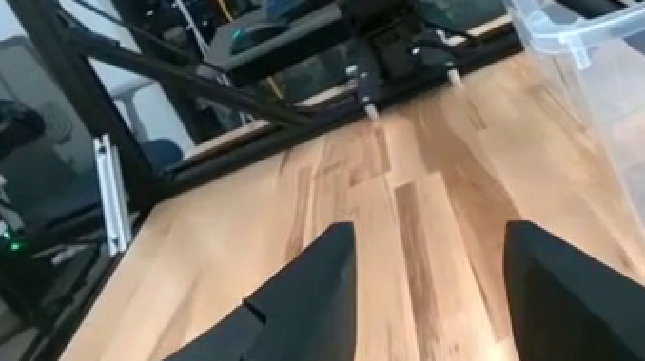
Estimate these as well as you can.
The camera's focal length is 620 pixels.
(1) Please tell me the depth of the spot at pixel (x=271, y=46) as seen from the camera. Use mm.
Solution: 1201 millimeters.
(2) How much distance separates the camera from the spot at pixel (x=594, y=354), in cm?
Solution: 7.0 centimeters.
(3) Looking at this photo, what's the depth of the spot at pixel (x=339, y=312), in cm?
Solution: 8.3 centimeters.
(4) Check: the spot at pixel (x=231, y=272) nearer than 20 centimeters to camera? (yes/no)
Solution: No.
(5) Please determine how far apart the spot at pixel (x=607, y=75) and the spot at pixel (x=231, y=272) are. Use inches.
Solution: 15.2 inches.
